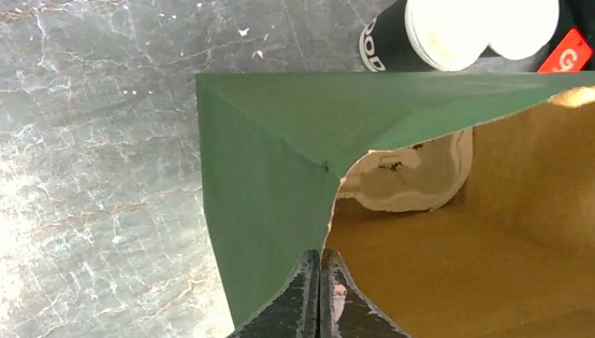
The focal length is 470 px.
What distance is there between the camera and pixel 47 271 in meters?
0.405

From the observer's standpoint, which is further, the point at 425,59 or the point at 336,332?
the point at 425,59

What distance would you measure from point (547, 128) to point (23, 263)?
0.414 m

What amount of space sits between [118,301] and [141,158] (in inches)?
5.23

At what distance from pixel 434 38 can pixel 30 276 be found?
0.403 m

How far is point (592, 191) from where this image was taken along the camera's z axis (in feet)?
0.802

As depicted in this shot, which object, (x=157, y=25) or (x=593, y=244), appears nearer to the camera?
(x=593, y=244)

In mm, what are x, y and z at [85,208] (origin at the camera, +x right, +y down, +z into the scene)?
(-184, 35, 414)

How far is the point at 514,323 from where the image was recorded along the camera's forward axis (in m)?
0.218

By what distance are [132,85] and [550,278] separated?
0.363 metres

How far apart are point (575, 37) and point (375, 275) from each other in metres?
0.514

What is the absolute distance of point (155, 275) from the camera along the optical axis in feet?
1.442

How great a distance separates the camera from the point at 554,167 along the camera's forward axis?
0.878 feet

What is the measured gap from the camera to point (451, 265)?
0.280 metres

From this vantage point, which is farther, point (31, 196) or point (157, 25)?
point (157, 25)

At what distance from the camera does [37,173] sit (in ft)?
1.308

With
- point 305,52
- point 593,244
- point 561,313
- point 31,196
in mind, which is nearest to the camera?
point 561,313

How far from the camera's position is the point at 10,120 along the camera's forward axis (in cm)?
39.0

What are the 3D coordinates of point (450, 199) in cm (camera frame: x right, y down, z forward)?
(11.9, 2.4, 35.3)

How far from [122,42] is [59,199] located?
5.73 inches

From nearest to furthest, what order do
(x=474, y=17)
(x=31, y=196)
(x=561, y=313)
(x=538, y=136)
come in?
(x=561, y=313)
(x=538, y=136)
(x=31, y=196)
(x=474, y=17)

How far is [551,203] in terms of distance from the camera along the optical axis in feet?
0.885

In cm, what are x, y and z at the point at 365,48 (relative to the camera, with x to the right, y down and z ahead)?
(7.4, -12.8, 50.6)
